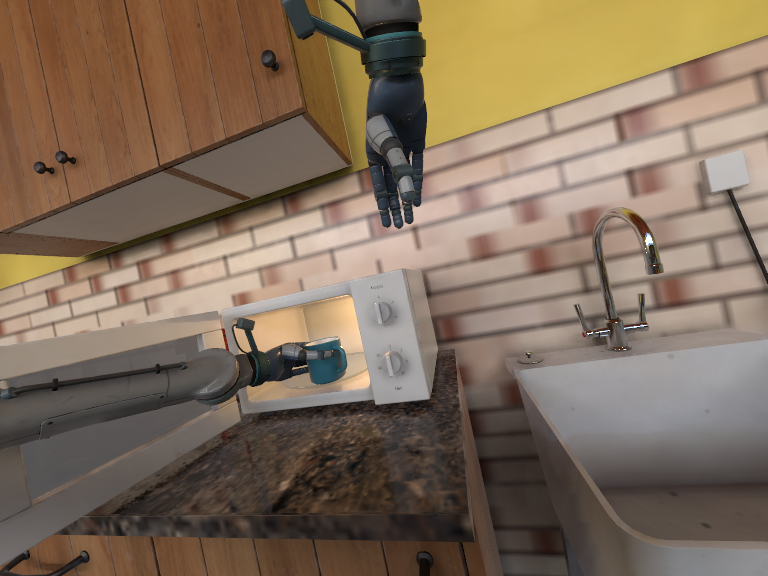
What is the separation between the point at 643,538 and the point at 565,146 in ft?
2.855

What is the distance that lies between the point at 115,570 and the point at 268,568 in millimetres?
305

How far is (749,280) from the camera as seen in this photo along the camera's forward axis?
0.694m

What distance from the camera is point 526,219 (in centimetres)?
80.7

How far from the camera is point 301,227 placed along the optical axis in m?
0.980

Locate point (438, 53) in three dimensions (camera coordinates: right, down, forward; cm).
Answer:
(17.1, -73.7, 84.8)

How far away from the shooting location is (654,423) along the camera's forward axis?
0.647 metres

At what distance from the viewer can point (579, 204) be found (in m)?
0.774

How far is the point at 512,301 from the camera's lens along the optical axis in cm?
82.7

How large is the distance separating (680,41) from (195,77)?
1247 millimetres

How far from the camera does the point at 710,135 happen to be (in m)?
0.698

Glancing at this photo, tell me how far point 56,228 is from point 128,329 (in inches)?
33.87

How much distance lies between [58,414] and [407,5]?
0.549m

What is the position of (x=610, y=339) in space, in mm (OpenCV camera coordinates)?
(600, 136, 715)

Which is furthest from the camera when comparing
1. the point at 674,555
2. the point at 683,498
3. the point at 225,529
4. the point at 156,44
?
the point at 156,44

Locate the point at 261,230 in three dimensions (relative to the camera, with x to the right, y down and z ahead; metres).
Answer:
(-0.462, -0.217, 1.019)

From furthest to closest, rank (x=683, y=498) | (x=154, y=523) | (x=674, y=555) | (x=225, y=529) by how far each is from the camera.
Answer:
1. (x=683, y=498)
2. (x=154, y=523)
3. (x=225, y=529)
4. (x=674, y=555)

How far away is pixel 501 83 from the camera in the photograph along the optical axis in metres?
0.811

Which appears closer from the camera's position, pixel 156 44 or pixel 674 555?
pixel 674 555

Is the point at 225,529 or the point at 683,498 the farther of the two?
the point at 683,498

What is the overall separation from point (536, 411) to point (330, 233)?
0.781 m

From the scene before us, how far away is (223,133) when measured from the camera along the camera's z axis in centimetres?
65.2

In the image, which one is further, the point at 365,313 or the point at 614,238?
the point at 614,238
